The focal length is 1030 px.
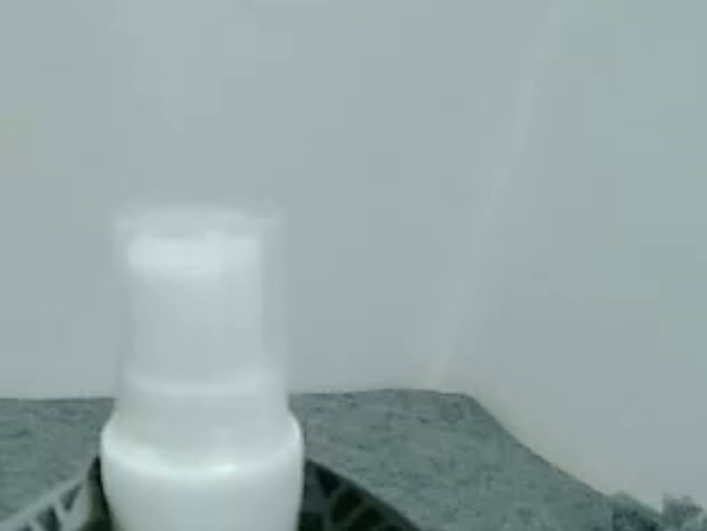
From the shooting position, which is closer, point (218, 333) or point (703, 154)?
point (218, 333)

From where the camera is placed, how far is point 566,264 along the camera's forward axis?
853mm

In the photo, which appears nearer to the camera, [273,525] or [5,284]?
[273,525]

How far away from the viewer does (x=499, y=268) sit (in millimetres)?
904

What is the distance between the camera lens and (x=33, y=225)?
2.087ft

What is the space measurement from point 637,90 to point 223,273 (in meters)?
0.743

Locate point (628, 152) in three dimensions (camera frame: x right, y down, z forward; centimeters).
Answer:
(20.6, -8.5, 81.4)

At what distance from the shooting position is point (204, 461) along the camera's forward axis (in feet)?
0.370

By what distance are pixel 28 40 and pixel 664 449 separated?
53.4 cm

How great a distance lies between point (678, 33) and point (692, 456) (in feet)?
1.001

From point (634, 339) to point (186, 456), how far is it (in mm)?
732

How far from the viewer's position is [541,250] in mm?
873

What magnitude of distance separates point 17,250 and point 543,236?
436 millimetres

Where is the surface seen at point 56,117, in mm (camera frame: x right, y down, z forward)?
(-180, -89, 616)

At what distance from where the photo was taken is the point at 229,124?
2.273 ft

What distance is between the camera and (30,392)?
0.685m

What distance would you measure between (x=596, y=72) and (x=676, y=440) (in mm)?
287

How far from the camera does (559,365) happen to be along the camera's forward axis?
85.8 cm

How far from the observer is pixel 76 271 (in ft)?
2.190

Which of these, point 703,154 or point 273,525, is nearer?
point 273,525

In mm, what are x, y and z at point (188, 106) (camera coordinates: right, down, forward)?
(-107, -103, 668)
